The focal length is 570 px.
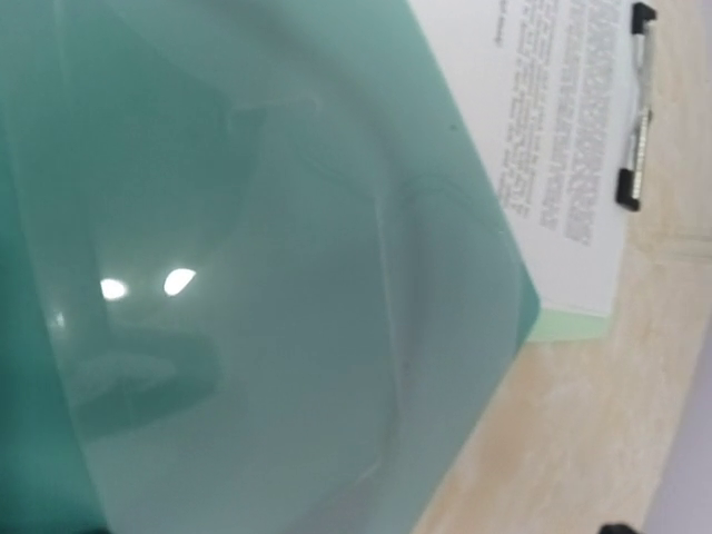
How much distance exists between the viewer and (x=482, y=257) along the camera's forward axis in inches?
6.36

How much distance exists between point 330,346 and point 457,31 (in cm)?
8.7

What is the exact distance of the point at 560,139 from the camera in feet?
0.615

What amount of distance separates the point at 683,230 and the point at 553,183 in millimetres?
226

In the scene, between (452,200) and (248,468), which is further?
(452,200)

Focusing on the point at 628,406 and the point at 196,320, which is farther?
the point at 628,406

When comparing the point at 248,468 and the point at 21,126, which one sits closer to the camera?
the point at 21,126

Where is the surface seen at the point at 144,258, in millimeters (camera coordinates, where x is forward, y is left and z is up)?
(88, 33, 1)

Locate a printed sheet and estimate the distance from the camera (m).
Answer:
(556, 145), 0.186 m

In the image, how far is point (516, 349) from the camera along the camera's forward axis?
0.615ft

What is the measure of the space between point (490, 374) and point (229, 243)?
108mm

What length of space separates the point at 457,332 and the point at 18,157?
0.393 feet

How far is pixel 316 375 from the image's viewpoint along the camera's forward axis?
0.394 feet

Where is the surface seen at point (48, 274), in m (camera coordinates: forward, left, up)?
(0.077, 0.044, -0.001)

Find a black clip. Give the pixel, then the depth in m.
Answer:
[630, 189], 0.229 m

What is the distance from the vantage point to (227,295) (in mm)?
101

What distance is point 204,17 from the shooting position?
91 millimetres

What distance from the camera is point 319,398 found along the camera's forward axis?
0.399 ft

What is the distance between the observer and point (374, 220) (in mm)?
127
